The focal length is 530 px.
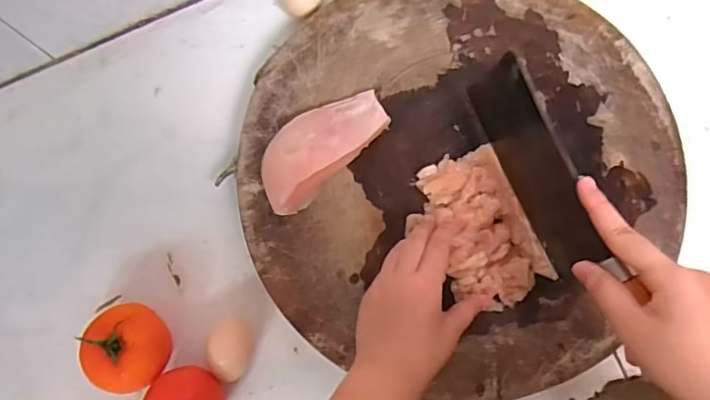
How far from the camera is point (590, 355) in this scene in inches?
17.47

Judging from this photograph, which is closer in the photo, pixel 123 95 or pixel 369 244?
pixel 369 244

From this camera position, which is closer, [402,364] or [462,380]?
[402,364]

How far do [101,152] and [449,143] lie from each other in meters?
0.34

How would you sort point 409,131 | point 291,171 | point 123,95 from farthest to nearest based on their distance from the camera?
point 123,95, point 409,131, point 291,171

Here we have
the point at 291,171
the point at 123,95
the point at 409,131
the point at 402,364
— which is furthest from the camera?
the point at 123,95

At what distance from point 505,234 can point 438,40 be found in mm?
189

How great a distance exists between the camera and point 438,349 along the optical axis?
1.241ft

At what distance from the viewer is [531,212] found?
0.43 meters

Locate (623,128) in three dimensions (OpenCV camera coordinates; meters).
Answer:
(0.240, -0.064, 0.474)

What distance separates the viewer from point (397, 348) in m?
0.37

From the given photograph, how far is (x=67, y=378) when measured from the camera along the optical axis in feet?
1.60

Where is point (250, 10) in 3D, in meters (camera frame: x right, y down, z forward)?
(-0.106, -0.193, 0.530)

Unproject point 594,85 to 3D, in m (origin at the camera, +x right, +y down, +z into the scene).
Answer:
(0.217, -0.104, 0.480)

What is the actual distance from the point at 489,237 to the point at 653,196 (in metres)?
0.15

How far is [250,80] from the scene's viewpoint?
52.6cm

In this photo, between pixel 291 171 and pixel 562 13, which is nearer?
pixel 291 171

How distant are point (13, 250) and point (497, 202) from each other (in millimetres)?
451

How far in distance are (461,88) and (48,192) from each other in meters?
0.41

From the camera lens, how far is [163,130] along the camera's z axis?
52.2 centimetres

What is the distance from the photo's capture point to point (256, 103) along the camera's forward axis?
0.48 metres

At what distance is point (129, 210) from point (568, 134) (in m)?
0.42

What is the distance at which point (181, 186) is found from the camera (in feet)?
1.69
